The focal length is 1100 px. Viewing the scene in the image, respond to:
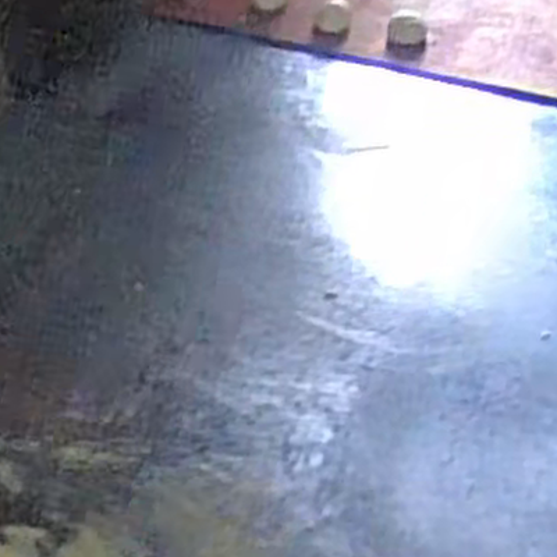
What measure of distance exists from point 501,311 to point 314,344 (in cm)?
13.9

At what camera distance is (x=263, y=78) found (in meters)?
0.988

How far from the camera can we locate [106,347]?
74.9 cm

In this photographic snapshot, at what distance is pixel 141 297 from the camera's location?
0.786m

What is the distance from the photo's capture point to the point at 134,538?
65.0cm

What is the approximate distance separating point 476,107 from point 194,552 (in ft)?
1.689

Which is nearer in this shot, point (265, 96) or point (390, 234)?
point (390, 234)

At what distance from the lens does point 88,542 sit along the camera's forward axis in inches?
25.67

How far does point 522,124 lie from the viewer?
0.969 metres

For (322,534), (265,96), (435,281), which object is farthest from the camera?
(265,96)

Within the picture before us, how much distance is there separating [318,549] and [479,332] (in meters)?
0.213

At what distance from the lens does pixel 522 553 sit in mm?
639

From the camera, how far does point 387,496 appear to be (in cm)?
66.6

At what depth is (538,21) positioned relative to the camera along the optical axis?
1077 millimetres

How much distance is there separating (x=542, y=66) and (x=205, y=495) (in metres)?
0.559

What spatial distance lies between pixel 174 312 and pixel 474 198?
0.271 meters

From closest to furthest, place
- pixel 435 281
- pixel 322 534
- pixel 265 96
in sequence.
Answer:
pixel 322 534 < pixel 435 281 < pixel 265 96

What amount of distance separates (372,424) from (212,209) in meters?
0.239

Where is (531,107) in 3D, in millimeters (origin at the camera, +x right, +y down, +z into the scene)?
(228, -154, 983)

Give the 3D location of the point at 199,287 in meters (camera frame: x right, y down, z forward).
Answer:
(-0.057, 0.007, 0.796)

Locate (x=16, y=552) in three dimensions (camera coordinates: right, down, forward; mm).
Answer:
(-154, 161, 652)

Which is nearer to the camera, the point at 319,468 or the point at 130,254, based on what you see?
the point at 319,468

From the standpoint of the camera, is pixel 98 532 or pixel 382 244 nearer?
pixel 98 532
